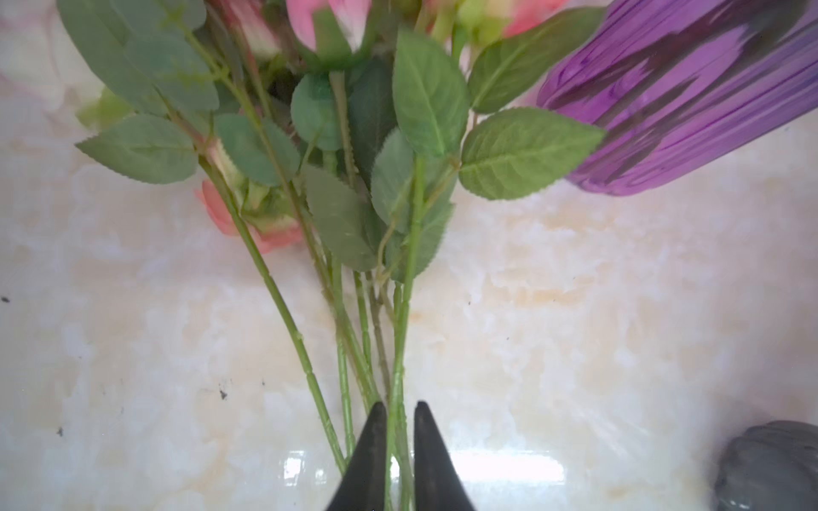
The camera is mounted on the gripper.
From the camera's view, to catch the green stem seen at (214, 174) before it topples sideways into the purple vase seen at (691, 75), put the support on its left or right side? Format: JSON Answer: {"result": "right"}
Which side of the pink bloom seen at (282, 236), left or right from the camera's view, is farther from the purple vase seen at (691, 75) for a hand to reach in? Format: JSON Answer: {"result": "left"}
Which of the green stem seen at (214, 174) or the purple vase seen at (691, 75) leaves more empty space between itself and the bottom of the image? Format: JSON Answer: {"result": "the purple vase"}
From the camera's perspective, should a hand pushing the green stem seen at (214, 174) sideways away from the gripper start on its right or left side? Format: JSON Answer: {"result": "right"}
